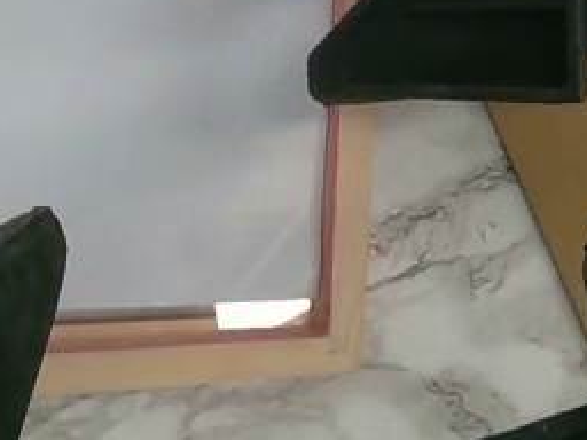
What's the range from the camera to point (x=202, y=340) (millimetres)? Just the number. 335
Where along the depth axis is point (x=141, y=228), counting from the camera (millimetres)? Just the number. 321
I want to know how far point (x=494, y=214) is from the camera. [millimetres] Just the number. 372
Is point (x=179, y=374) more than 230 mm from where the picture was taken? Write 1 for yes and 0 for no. 1
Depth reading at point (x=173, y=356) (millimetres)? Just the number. 332
